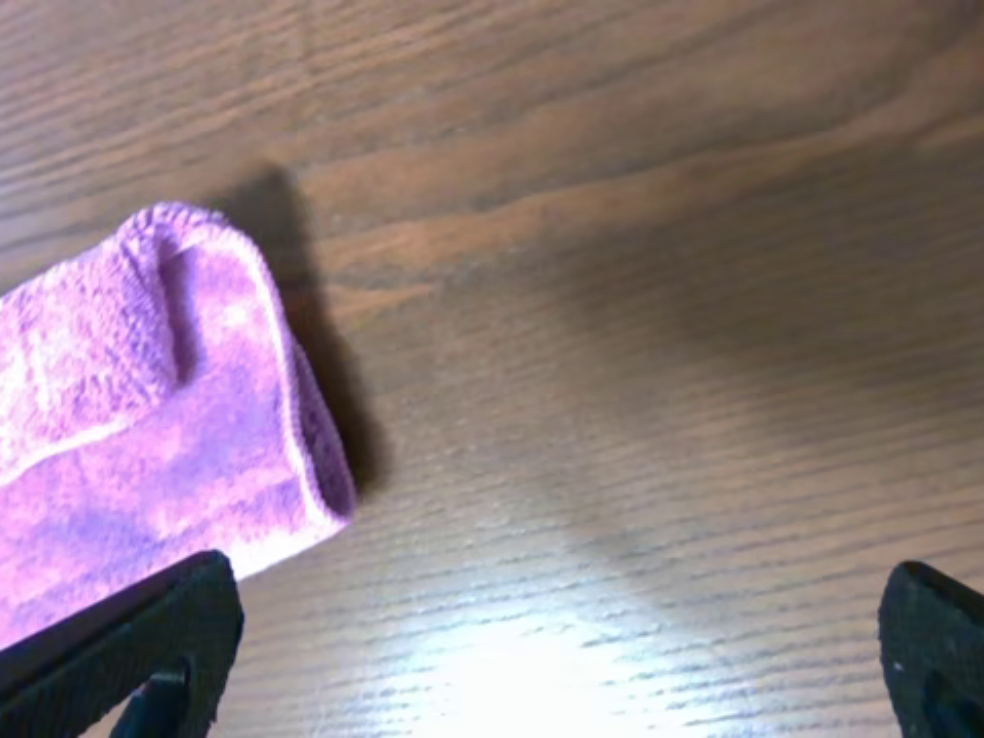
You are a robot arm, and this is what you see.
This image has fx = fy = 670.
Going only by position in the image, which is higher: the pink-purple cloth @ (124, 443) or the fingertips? the pink-purple cloth @ (124, 443)
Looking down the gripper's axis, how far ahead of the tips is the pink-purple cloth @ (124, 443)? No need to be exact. approximately 12 cm
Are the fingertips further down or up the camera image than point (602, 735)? up
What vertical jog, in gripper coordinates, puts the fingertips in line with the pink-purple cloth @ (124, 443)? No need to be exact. down: 4 cm
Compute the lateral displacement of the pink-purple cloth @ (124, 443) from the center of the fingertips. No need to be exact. left: 14 cm
